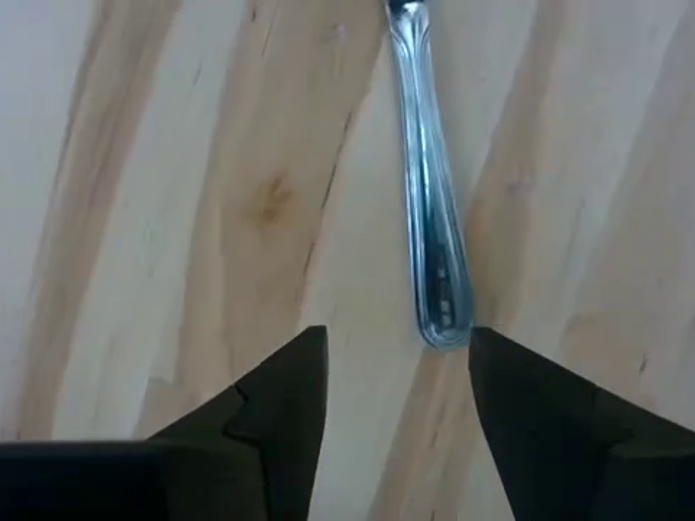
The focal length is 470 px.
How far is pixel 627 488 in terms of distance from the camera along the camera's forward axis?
5.3 cm

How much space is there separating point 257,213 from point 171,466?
123mm

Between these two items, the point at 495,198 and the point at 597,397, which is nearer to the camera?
the point at 597,397

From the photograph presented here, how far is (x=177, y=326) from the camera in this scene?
158 millimetres

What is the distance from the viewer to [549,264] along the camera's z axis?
160 mm

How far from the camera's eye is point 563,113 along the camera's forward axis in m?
0.15

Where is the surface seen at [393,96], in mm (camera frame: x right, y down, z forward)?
(15, -53, 150)

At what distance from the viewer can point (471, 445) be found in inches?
6.64

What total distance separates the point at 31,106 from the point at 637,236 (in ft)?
0.67

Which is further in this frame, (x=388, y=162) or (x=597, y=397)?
(x=388, y=162)

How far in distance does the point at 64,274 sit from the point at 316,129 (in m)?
0.10

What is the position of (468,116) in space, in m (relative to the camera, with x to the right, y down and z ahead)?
(0.039, -0.047, 0.152)

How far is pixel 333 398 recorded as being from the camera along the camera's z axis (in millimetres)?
164

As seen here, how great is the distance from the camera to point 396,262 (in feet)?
0.52

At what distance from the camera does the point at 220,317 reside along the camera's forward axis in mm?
159

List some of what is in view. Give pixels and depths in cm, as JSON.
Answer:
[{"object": "metal knife", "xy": [429, 190], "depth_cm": 15.2}]

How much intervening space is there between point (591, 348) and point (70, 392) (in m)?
0.18

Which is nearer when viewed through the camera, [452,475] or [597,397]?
[597,397]
